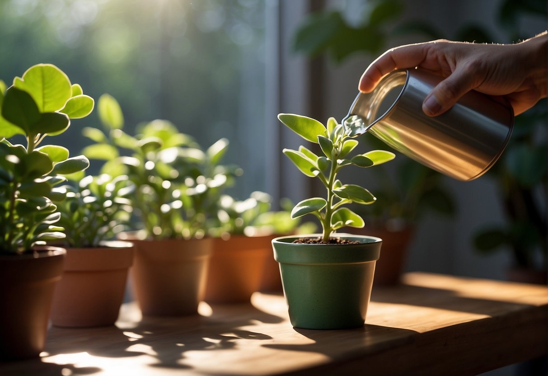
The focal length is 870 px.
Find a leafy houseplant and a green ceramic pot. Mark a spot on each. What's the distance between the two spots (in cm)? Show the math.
Leafy houseplant: at (328, 256), depth ≈ 75.9 cm
Green ceramic pot: at (327, 280), depth ≈ 76.4 cm
Offset in the image plane ≈ 2.2 cm
Depth offset = 76.4 - 75.9 = 0.5 cm
Straight-line distance = √(offset in the image plane² + depth offset²) = √(2.2² + 0.5²) = 2.3 cm
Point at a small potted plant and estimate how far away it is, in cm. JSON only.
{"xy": [159, 210], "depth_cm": 91.6}
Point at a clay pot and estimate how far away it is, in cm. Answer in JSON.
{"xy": [170, 275], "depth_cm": 87.9}
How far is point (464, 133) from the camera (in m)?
0.774
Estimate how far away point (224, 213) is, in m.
0.989
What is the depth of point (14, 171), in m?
0.685
